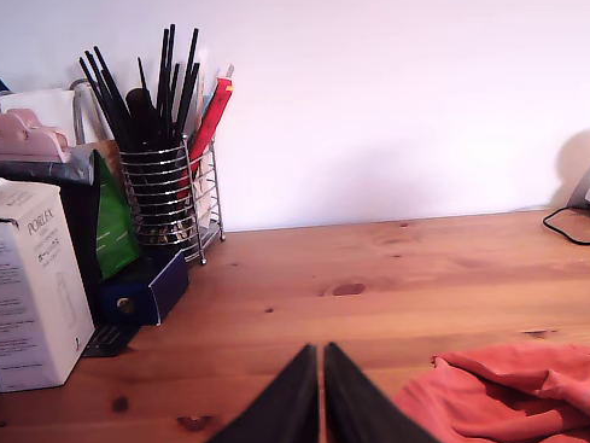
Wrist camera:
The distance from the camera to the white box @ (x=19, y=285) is 41.4 cm.
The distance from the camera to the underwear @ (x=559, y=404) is 36.3 cm.
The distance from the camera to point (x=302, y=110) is 70.4 cm.
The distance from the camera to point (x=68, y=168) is 47.8 cm.
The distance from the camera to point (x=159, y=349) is 50.7 cm.
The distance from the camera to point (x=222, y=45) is 67.5 cm.
